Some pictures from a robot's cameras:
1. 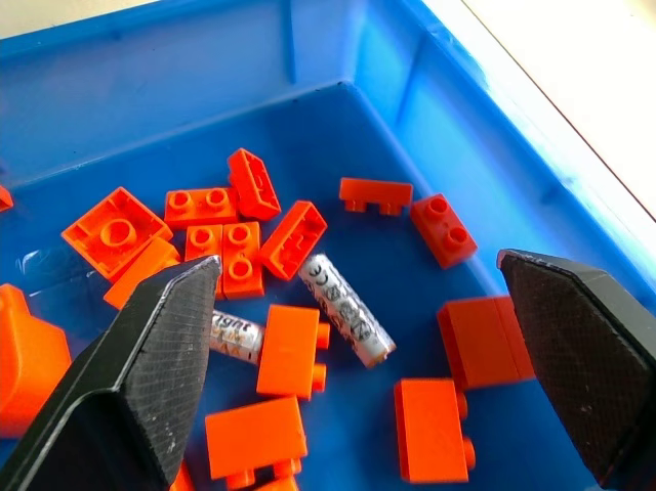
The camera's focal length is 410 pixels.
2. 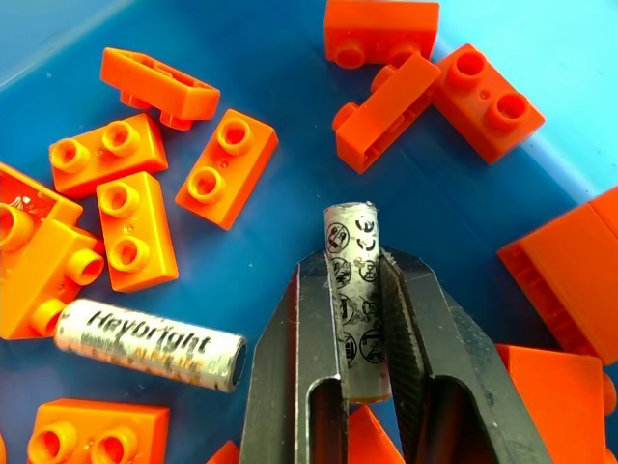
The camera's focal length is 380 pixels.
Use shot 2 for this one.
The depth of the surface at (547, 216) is 4 in.
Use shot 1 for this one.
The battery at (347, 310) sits 6 in from the camera.
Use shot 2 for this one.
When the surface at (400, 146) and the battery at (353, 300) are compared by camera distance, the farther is the surface at (400, 146).
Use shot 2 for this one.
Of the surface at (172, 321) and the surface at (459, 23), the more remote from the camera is the surface at (459, 23).
